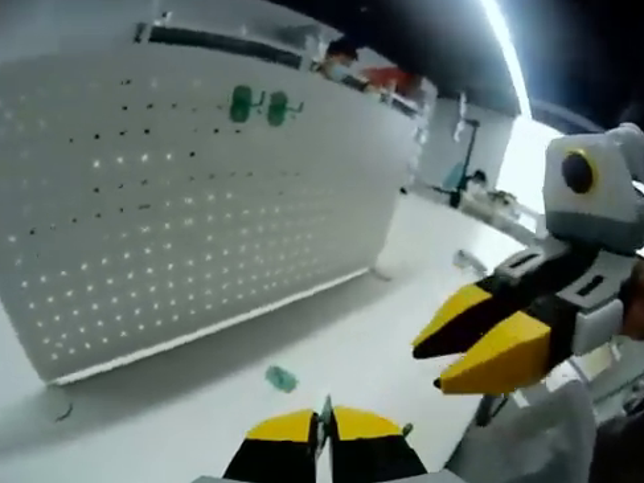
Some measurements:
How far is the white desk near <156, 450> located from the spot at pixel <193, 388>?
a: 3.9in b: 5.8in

a

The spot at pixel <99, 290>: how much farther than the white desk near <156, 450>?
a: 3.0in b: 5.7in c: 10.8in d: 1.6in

d

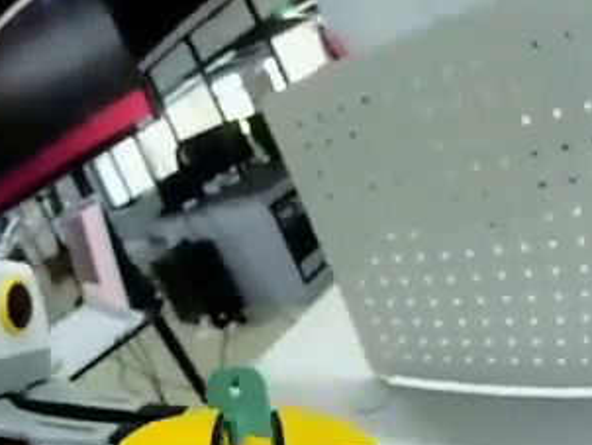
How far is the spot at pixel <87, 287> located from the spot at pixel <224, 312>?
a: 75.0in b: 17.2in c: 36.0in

a

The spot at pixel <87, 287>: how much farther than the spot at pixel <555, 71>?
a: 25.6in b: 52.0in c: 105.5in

a

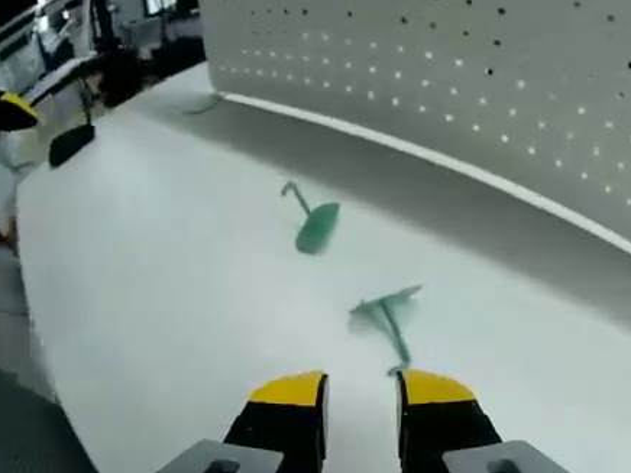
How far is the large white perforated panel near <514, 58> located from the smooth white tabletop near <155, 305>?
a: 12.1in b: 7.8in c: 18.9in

a

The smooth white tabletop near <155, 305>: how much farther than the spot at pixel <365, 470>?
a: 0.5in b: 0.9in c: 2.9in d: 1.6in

c

